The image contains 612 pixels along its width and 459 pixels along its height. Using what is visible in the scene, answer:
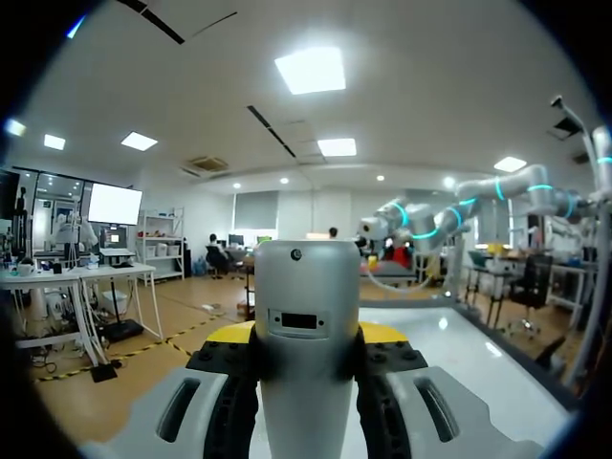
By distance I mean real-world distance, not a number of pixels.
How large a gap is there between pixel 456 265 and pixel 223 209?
227.53 inches

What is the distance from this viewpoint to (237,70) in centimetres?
139.9

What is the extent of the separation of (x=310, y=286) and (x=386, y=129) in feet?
10.333

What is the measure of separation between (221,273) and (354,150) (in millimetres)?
4402

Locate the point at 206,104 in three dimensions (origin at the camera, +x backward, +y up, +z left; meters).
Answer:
(-1.863, 1.627, 1.291)

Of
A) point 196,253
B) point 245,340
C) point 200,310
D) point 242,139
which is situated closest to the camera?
point 245,340

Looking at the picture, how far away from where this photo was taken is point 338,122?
8.213 feet

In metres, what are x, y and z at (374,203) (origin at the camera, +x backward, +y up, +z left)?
(-4.782, 0.821, -1.565)

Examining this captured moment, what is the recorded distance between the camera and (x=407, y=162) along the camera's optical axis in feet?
11.751

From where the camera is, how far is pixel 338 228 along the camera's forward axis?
4.904 meters

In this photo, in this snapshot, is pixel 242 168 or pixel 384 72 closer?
pixel 384 72

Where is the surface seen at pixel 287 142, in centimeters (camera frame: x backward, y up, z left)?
(-310.2, 157.3, 39.0)

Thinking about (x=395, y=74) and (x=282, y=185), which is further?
(x=282, y=185)

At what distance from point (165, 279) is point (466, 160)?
6879 mm

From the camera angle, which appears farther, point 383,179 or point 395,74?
point 383,179

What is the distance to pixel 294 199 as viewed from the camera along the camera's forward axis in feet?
17.185

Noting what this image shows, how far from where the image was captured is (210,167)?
398.9 cm

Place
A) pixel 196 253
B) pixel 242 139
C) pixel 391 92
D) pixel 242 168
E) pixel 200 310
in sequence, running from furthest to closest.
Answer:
pixel 196 253 → pixel 242 168 → pixel 242 139 → pixel 200 310 → pixel 391 92

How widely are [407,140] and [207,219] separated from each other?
5129 millimetres

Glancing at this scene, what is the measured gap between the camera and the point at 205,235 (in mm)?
5022

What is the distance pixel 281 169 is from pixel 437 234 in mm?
4073

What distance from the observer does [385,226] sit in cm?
62.3

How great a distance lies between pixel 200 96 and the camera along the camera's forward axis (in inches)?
65.99
